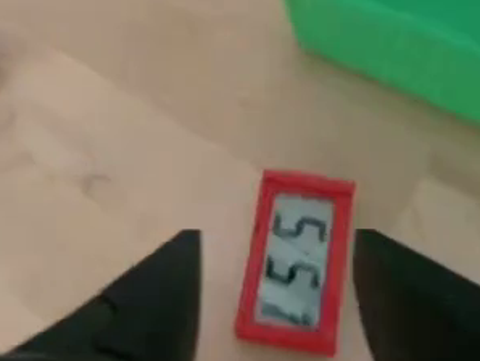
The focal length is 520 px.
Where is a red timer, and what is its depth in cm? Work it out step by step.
Position in the image: (293, 281)
Opposite edges: (284, 345), (315, 176)
Span in pixels = sqrt((315 - 284)**2 + (345 - 176)**2) = 172 px
Physical span ~ 6.1 cm
Distance = focal length * physical span / span in pixels = 520 * 6.1 / 172 = 18.4 cm
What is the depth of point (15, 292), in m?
0.203
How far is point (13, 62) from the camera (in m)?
0.242
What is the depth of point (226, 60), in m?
0.234
